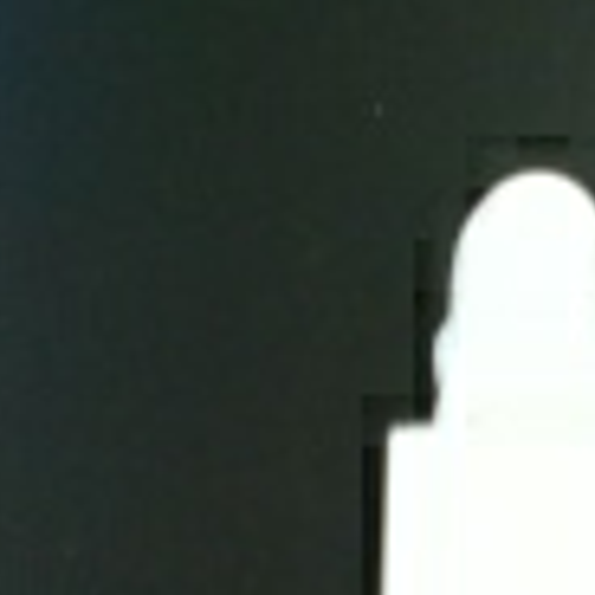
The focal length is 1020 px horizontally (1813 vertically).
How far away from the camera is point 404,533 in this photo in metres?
0.092

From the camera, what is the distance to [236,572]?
0.130m

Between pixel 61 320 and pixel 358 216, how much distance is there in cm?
4.2

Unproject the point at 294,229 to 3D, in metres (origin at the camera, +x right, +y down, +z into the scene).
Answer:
(0.000, -0.006, 0.153)

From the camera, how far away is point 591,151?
0.152 metres

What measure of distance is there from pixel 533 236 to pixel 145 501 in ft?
0.181

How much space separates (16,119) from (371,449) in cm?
6.8

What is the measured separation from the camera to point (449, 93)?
6.33 inches

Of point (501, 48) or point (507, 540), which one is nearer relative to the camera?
point (507, 540)

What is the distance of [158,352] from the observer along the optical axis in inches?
5.77

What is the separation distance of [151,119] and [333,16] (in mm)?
30

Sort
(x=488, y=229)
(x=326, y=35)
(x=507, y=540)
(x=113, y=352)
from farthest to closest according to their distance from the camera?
1. (x=326, y=35)
2. (x=113, y=352)
3. (x=488, y=229)
4. (x=507, y=540)

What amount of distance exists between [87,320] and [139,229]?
0.038 ft

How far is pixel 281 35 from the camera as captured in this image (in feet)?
0.562

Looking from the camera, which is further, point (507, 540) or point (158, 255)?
point (158, 255)

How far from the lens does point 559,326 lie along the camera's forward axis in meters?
0.105

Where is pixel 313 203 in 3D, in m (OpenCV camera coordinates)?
(0.002, -0.008, 0.155)

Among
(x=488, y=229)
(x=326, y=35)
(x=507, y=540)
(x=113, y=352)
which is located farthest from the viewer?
(x=326, y=35)

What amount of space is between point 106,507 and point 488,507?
0.202 ft

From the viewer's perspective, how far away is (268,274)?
0.150 metres

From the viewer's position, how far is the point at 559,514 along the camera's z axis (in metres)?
0.090

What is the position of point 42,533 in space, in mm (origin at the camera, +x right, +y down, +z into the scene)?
(-32, 17, 137)

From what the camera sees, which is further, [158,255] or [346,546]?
[158,255]
